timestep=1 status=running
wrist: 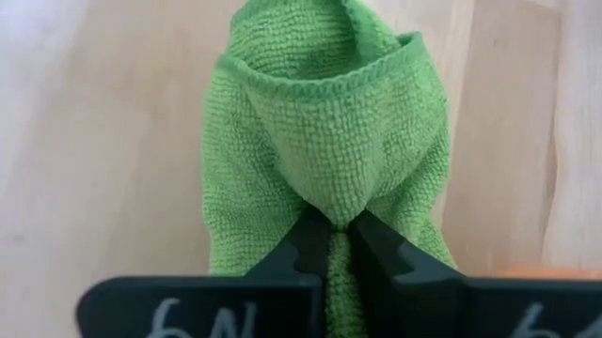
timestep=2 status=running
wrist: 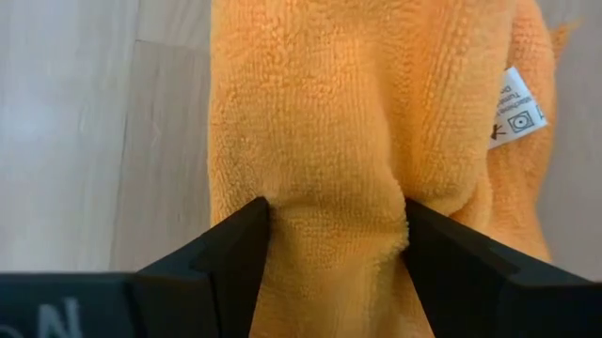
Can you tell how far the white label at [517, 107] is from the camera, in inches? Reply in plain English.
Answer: Close to 4 in.
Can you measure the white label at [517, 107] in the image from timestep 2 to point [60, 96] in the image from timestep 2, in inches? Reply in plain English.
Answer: ~6 in
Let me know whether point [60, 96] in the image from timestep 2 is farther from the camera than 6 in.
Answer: No
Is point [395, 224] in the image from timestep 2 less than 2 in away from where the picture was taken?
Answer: No
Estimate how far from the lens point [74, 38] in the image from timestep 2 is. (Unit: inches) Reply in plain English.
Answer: It's 4 in away.
